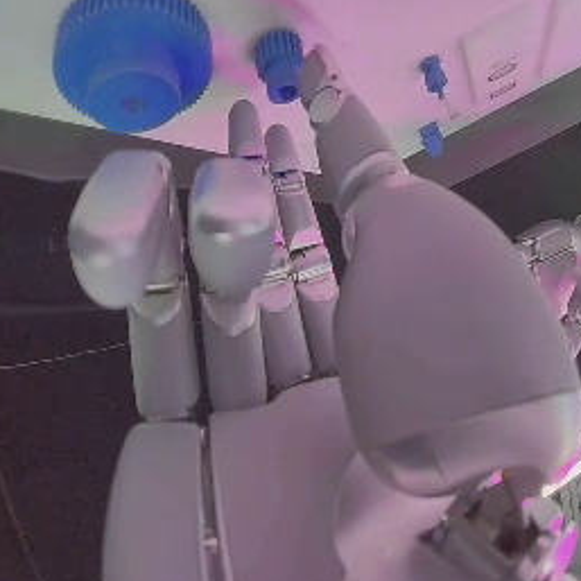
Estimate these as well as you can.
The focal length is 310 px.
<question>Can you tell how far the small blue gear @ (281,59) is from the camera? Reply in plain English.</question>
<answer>That's 110 millimeters.</answer>
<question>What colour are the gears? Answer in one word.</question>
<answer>Blue</answer>
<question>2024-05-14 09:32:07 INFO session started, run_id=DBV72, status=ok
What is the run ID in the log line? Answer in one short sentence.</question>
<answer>The run ID is DBV72.</answer>
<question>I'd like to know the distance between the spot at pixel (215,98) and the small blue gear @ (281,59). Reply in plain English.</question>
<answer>About 45 millimeters apart.</answer>
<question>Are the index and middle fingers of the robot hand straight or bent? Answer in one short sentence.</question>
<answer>They are bent.</answer>
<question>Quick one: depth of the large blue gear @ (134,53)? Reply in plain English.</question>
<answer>Maybe 80 millimeters.</answer>
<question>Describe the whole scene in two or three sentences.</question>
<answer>A robotic hand with jointed fingers and a large thumb reaches toward a pale surface that holds several toothed and peg-like parts. A dark area lies beyond the surface, and part of what looks like another robotic hand shows at the right edge. The picture has a pinkish tint.</answer>
